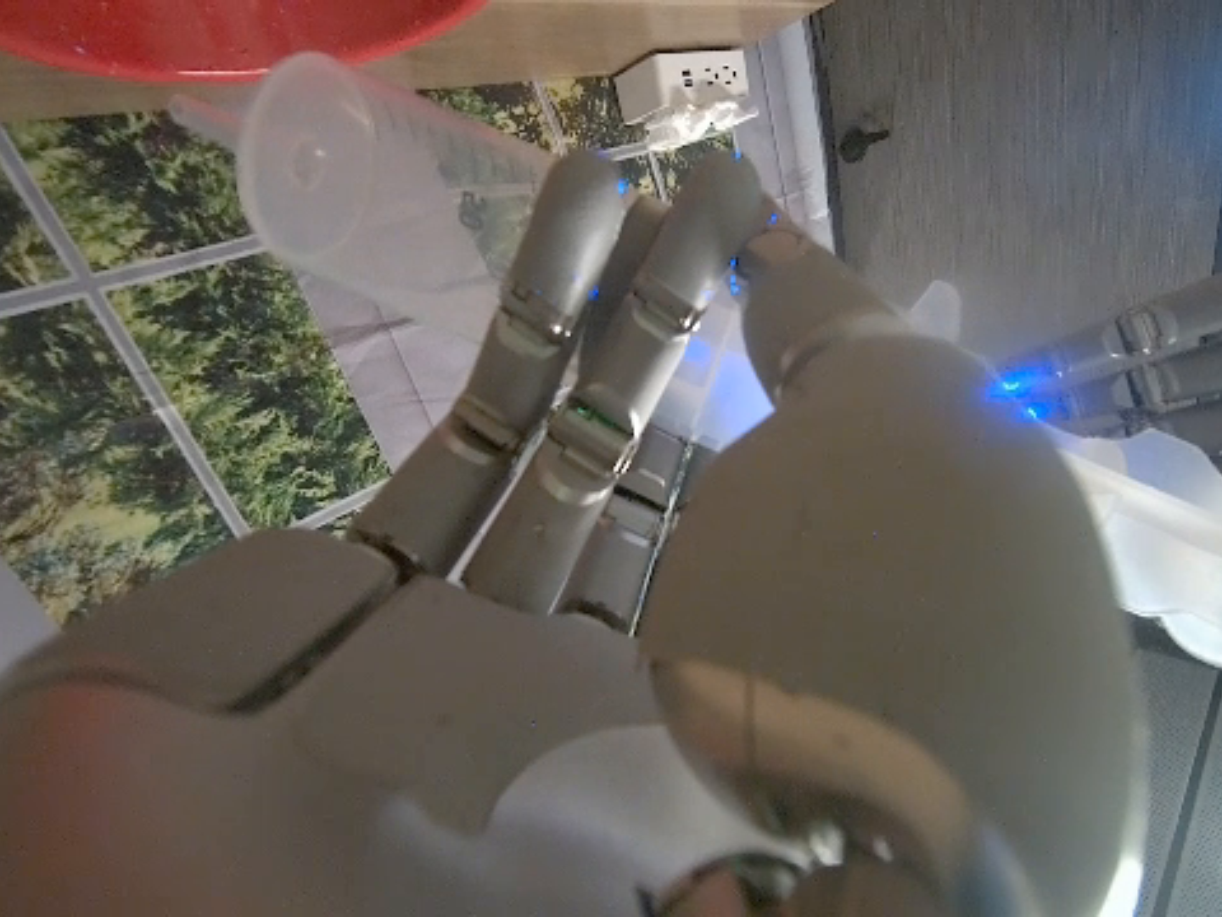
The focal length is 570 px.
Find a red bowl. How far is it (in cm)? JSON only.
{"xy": [136, 39], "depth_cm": 19.8}
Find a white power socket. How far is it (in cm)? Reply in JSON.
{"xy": [678, 77], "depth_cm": 57.1}
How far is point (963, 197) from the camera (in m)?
1.561
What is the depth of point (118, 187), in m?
0.378
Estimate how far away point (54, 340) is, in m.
0.369
